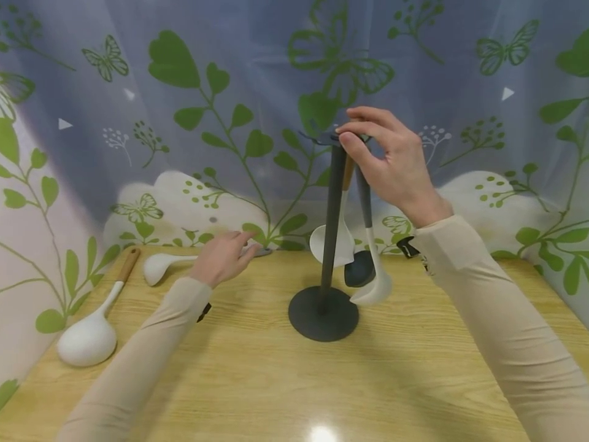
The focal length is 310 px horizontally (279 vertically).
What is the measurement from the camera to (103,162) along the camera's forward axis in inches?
24.92

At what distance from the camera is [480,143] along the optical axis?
0.544 metres

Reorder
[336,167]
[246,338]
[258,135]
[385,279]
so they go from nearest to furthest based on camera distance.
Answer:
[336,167], [385,279], [258,135], [246,338]

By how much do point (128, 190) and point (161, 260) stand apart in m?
0.191

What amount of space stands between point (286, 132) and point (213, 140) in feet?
0.437

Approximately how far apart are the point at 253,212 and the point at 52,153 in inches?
15.99

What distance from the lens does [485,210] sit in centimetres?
65.6

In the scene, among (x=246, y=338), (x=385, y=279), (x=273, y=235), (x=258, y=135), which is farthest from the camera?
(x=273, y=235)

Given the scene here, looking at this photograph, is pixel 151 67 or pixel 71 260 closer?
pixel 151 67

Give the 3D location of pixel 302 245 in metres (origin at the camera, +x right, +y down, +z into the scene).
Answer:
(0.020, 0.068, 0.757)

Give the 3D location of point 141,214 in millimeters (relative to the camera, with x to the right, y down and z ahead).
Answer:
(-361, -18, 723)

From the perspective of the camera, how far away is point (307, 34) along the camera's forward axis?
1.405 ft

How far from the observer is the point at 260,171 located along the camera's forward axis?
1.878 feet

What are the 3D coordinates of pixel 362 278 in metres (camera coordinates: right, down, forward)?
(0.123, 0.117, 0.562)

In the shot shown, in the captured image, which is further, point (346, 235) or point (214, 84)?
point (346, 235)

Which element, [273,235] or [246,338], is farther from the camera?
[273,235]

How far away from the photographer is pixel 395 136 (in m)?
0.328

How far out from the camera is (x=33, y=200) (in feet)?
1.669

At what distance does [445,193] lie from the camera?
2.119 ft

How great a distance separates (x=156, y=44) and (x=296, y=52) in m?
0.200

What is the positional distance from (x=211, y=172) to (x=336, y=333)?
41.5 cm

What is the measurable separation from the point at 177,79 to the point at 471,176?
0.558 metres

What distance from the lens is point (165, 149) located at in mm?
575
